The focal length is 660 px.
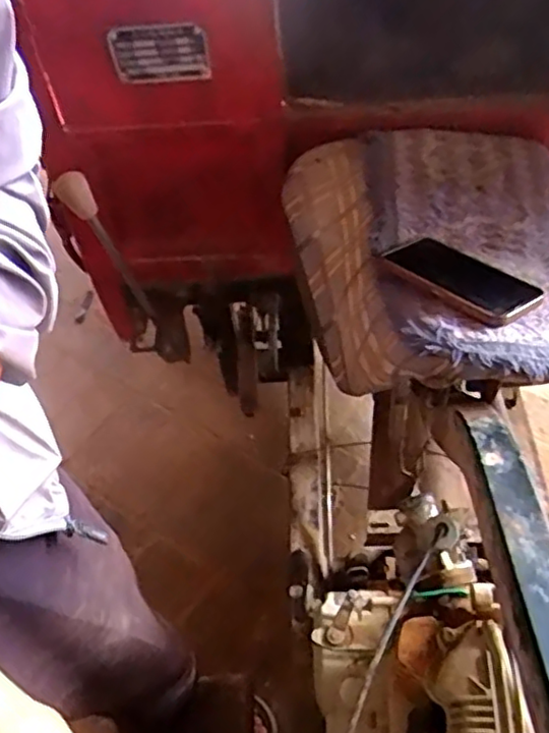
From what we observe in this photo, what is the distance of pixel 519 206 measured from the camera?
2.412ft

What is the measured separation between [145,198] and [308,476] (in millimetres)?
486

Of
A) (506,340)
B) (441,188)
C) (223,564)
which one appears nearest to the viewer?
(506,340)

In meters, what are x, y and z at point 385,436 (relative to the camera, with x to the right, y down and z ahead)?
(0.177, 0.111, 1.040)

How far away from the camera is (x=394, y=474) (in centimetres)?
100.5

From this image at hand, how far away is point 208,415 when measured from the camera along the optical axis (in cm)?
148.4

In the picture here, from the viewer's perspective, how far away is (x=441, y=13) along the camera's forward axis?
0.590 metres

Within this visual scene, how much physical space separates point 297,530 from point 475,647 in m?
0.497

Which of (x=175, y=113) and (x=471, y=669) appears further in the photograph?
(x=175, y=113)

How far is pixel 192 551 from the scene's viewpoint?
1253 mm

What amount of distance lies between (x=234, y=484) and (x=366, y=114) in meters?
0.802

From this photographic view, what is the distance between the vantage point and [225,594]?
3.948ft

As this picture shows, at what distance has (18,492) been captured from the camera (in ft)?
1.307

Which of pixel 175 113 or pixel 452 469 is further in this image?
pixel 452 469

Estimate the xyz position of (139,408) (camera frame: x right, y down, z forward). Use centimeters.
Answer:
(-30.2, 9.6, 149.9)

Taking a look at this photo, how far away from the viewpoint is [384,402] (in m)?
1.060

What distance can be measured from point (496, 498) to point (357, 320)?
0.263 meters

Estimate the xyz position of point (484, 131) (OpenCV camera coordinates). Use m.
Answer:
(0.253, -0.282, 0.805)

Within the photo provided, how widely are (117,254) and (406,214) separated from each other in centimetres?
40.6

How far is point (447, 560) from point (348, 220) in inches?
14.90

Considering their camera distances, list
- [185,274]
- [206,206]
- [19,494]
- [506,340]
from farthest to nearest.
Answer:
[185,274] > [206,206] > [506,340] > [19,494]

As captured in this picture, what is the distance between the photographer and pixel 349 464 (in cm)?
138.2
